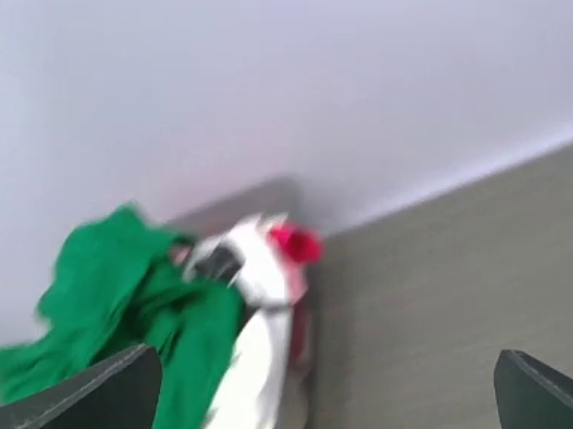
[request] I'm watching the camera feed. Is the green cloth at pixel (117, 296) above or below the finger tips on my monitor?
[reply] above
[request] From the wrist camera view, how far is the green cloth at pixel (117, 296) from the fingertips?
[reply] ~348 millimeters
